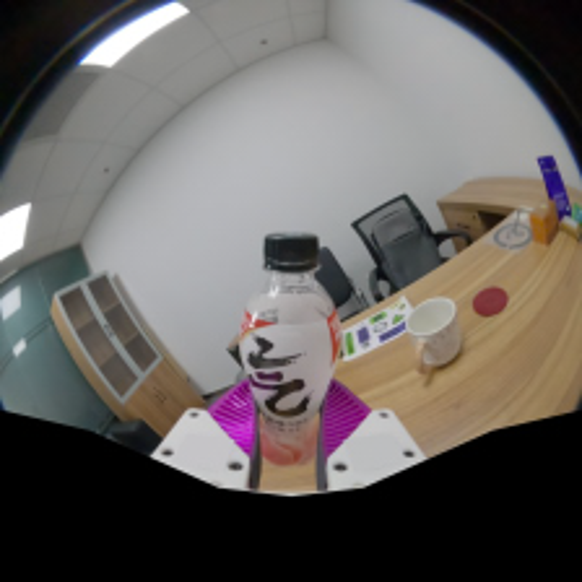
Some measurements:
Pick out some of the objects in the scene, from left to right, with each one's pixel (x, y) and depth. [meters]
- black office chair: [136, 435]; 1.055 m
- black office chair: [349, 302]; 1.712 m
- white printed sheet: [388, 326]; 0.499 m
- black office chair: [404, 248]; 1.074 m
- white mug: [435, 333]; 0.269 m
- wooden cabinet: [468, 222]; 0.879 m

